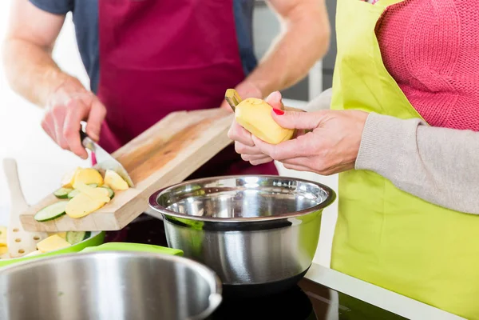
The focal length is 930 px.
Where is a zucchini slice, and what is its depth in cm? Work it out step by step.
Pixel: (51, 211)
Edges: (35, 219), (67, 202)
Size in pixels = sqrt((67 - 35)^2 + (219 - 202)^2) = 36 px
Actual size ≈ 5.1 cm
Distance = focal length * actual size / size in pixels = 930 * 5.1 / 36 = 131.8 cm
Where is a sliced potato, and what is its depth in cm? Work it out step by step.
Pixel: (82, 206)
Edges: (65, 210), (108, 198)
Size in pixels = sqrt((108 - 65)^2 + (210 - 198)^2) = 45 px
Actual size ≈ 6.2 cm
Distance = focal length * actual size / size in pixels = 930 * 6.2 / 45 = 128.1 cm
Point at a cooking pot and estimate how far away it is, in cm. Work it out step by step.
Pixel: (246, 228)
Edges: (150, 206), (318, 236)
Size in pixels = sqrt((318 - 150)^2 + (236 - 206)^2) = 171 px
Actual size ≈ 20.1 cm
Distance = focal length * actual size / size in pixels = 930 * 20.1 / 171 = 109.3 cm
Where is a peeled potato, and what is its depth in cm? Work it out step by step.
Pixel: (261, 121)
Edges: (238, 104), (286, 140)
Size in pixels = sqrt((286 - 238)^2 + (140 - 104)^2) = 60 px
Actual size ≈ 7.4 cm
Distance = focal length * actual size / size in pixels = 930 * 7.4 / 60 = 114.7 cm
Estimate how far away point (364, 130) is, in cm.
117.0
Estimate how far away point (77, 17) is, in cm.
170.5
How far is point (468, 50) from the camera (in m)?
1.17
